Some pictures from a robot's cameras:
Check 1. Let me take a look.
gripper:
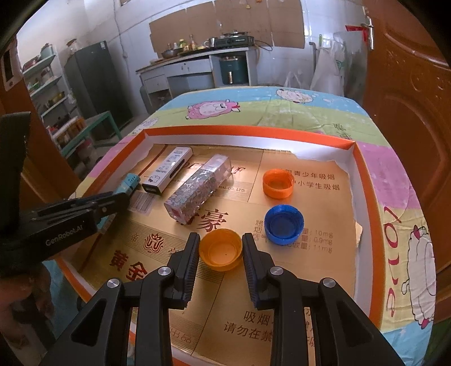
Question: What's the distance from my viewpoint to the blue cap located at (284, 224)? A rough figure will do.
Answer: That's 0.13 meters.

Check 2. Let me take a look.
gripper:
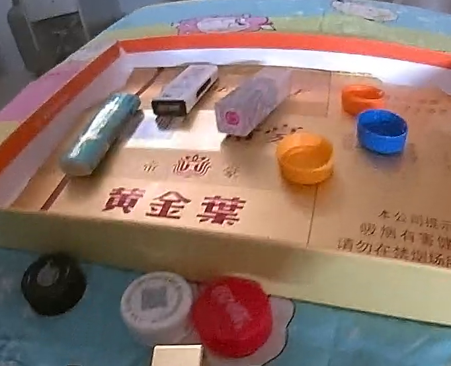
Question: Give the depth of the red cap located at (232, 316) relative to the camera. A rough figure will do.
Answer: Roughly 0.14 meters.

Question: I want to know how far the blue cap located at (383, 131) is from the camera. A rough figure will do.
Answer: I'd say 0.23 meters.

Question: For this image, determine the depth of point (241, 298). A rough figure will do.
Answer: 0.15 meters from the camera.

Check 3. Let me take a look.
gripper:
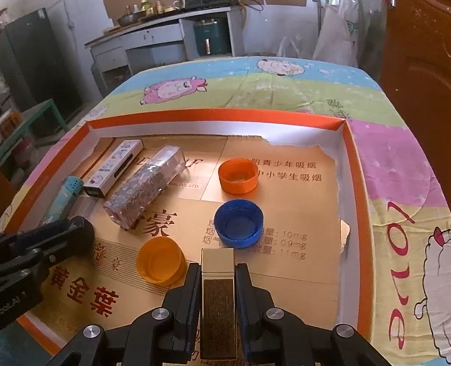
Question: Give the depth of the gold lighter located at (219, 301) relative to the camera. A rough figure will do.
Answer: I'd say 0.10 meters.

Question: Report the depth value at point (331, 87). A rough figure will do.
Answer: Estimated at 0.31 meters.

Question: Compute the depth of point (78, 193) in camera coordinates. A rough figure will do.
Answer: 0.19 meters from the camera.

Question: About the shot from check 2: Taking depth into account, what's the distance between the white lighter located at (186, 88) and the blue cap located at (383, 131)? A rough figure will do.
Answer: Around 0.14 meters, point to point.

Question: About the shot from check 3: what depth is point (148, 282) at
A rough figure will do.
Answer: Its depth is about 0.12 meters.

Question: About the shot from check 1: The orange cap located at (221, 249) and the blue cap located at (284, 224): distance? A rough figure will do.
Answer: Just about 0.05 meters.

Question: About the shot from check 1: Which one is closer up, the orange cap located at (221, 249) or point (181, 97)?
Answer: The orange cap located at (221, 249), by the look of it.

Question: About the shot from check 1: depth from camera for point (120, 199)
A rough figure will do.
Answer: It's 0.16 meters away.

